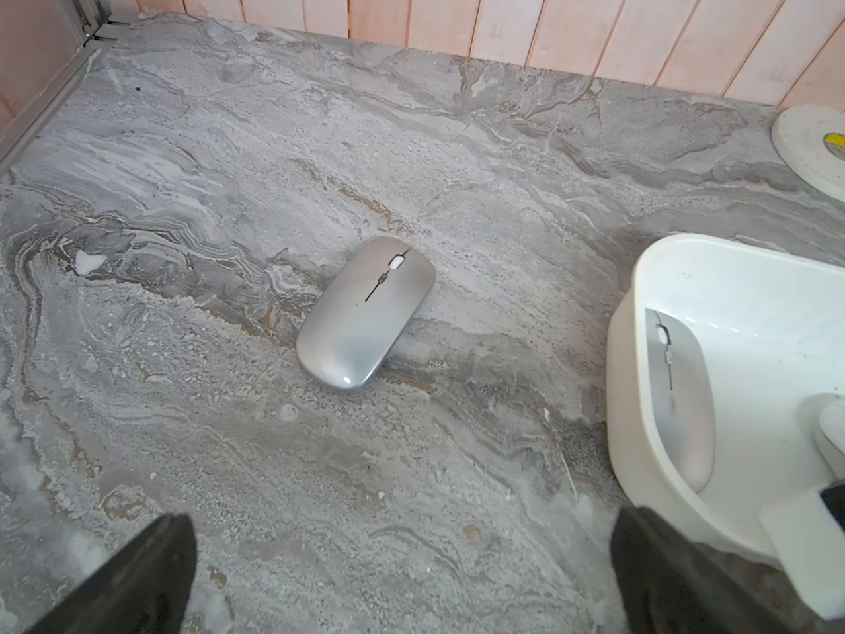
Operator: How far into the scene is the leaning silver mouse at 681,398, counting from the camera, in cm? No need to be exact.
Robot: The leaning silver mouse at 681,398 sits about 25 cm away.
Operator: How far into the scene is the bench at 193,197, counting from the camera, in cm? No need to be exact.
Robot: The bench at 193,197 sits about 34 cm away.
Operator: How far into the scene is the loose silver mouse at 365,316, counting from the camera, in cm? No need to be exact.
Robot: The loose silver mouse at 365,316 sits about 27 cm away.
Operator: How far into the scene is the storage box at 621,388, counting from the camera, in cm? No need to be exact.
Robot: The storage box at 621,388 sits about 24 cm away.
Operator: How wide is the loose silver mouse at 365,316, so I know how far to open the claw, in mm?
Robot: Close to 54 mm.
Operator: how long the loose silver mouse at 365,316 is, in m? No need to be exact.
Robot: Estimated 0.10 m.
